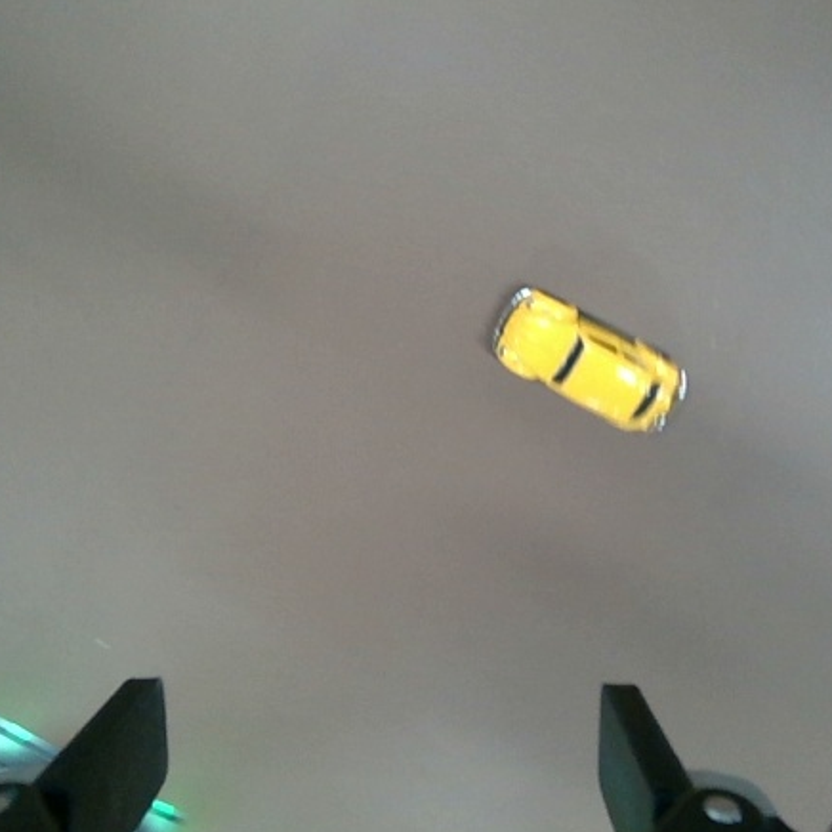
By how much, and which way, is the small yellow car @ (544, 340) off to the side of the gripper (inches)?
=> Right 2.8 in.
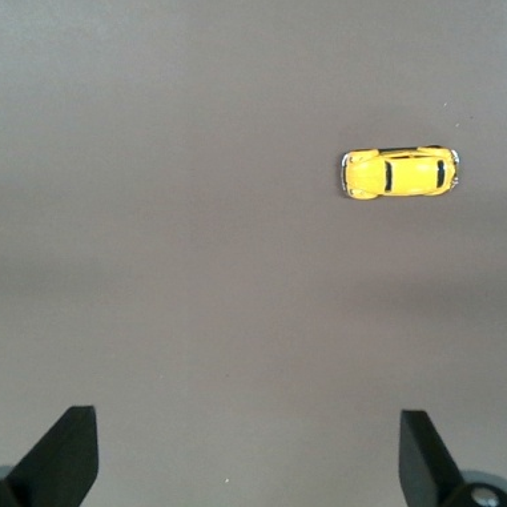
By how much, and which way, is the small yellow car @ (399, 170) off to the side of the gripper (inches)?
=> Right 4.7 in.
